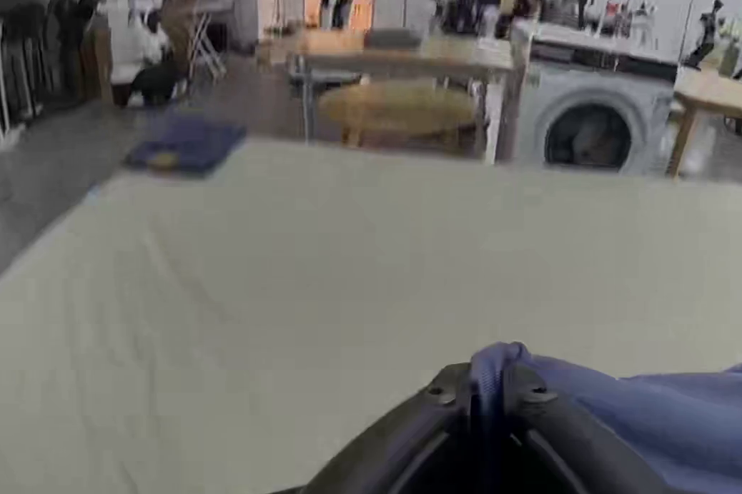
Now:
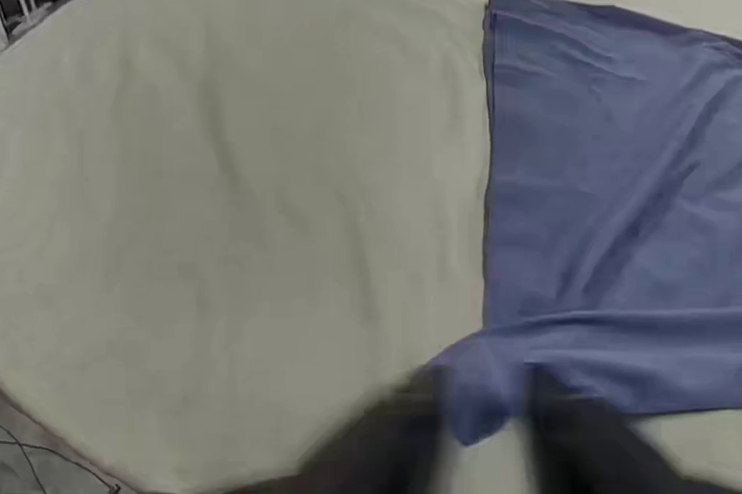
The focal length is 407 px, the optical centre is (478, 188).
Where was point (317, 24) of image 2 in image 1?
[254, 421]
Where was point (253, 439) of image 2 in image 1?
out of view
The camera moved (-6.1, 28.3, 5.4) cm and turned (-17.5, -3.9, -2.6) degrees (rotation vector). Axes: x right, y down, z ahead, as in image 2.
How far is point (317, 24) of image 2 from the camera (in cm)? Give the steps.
Match in image 1: (254, 421)
Lens distortion: too large to triangulate
Estimated depth ≈ 36.2 cm
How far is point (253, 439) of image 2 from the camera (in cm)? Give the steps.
Match in image 1: out of view, so can't triangulate
Estimated depth ≈ 12.7 cm
